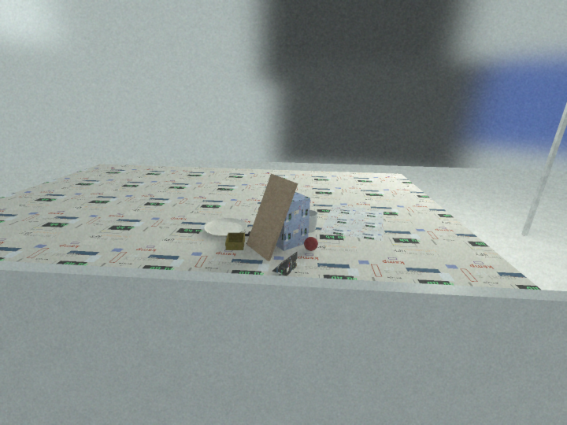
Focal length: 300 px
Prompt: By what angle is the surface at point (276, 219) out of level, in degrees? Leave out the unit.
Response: 67

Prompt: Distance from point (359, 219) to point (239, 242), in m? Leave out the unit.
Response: 0.48

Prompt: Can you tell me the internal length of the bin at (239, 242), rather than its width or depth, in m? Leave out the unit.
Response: 0.07

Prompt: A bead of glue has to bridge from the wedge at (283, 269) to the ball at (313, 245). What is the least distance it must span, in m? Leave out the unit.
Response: 0.08

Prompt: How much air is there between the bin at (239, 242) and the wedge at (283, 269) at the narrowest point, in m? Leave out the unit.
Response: 0.13

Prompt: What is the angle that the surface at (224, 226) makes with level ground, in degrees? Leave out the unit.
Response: 1

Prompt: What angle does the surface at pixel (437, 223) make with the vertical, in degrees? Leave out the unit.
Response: 90

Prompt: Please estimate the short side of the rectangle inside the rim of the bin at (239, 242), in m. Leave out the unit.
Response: 0.05

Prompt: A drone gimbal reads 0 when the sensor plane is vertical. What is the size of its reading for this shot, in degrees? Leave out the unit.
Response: 22

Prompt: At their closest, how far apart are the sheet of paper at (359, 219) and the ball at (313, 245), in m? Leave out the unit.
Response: 0.12

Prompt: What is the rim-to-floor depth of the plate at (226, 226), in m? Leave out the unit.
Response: 0.01

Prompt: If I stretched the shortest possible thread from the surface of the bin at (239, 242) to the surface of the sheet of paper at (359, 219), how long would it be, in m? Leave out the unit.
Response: 0.26

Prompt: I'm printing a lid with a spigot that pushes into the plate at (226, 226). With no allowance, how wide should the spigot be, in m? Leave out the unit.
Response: 0.15

